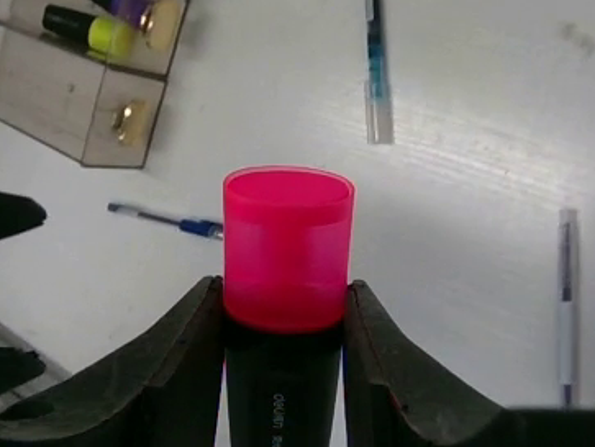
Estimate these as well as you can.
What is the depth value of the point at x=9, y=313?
0.645 m.
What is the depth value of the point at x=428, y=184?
0.415 m.
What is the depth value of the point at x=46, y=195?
0.610 m.
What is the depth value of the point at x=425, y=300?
0.419 m.
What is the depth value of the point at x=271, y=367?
0.101 m.
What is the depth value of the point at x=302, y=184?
0.132 m.
